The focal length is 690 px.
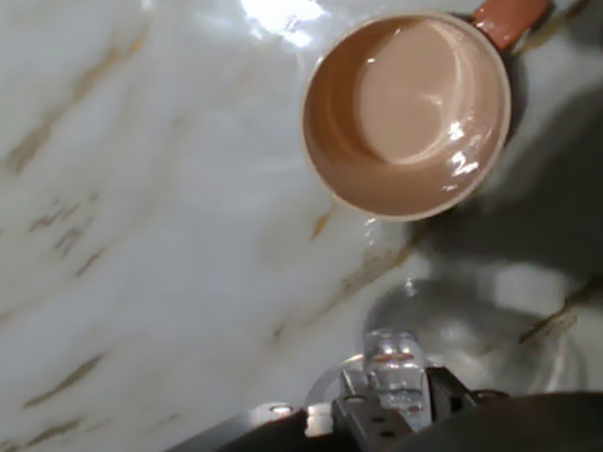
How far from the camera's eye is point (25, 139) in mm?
409

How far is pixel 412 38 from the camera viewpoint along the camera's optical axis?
0.359 m

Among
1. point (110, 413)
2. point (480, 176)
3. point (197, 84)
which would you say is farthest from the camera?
point (110, 413)

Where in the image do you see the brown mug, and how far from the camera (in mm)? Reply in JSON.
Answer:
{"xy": [408, 113], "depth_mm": 369}

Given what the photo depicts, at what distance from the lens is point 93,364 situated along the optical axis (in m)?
0.443

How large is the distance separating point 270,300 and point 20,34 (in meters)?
0.211

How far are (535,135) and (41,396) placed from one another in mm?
347

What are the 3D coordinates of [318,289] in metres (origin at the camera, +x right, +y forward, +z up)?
(0.010, 0.410, -0.038)

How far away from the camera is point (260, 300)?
417 millimetres

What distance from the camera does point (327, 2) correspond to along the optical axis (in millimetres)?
365

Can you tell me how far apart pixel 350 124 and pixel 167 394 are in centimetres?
21.1

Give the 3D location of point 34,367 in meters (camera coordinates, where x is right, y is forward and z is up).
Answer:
(-0.175, 0.449, -0.093)

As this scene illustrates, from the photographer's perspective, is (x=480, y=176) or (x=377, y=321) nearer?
(x=480, y=176)

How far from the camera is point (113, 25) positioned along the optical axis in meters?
0.384

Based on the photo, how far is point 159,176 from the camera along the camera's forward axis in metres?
0.404

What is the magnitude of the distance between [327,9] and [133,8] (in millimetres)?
107

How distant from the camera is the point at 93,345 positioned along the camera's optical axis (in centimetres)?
44.0

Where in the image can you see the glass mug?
(464, 336)
